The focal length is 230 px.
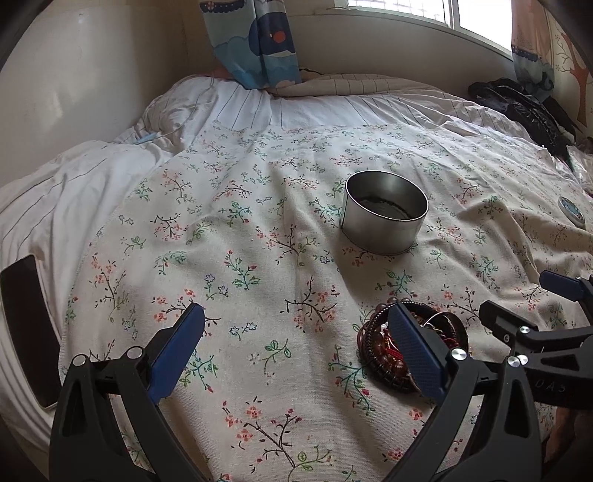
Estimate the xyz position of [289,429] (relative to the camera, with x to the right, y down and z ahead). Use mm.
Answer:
(-4, 129, 117)

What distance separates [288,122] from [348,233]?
48.7 centimetres

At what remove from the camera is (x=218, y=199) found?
0.30m

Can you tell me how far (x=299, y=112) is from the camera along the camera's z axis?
646 mm

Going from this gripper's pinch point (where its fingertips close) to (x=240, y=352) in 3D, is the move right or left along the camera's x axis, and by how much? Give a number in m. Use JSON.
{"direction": "left", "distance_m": 0.044}

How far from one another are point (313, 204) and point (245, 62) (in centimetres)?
78.7

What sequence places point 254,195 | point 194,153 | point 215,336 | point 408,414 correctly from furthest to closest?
1. point 194,153
2. point 254,195
3. point 215,336
4. point 408,414

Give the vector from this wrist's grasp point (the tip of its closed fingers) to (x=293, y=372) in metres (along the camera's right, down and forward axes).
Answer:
(0.000, 0.066, 0.025)

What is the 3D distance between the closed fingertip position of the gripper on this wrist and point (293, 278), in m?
0.10

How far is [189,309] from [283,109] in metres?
0.75

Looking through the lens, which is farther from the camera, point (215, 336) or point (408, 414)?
point (215, 336)

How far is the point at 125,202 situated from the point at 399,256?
1.156 feet

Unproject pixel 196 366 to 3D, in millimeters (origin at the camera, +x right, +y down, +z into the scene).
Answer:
(-74, 95, 144)

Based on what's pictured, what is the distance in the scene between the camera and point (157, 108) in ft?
1.84

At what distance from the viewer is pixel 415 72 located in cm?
77.1

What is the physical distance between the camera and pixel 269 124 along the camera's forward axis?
1.875ft

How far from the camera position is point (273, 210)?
0.31 meters

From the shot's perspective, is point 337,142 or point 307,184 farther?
point 337,142

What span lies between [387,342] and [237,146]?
1.688 feet

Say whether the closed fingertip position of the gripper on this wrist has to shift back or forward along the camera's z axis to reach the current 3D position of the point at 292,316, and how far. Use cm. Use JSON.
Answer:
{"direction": "forward", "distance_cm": 6.8}

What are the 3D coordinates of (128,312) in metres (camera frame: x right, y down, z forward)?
(-0.148, 0.063, 0.157)

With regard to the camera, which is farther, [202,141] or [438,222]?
[202,141]

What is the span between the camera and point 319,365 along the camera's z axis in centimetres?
15.7

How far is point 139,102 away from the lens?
0.58m

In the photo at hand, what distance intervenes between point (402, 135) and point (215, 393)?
0.60 meters

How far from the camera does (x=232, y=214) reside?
0.28 meters

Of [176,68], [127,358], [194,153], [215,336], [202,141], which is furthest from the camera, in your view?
[176,68]
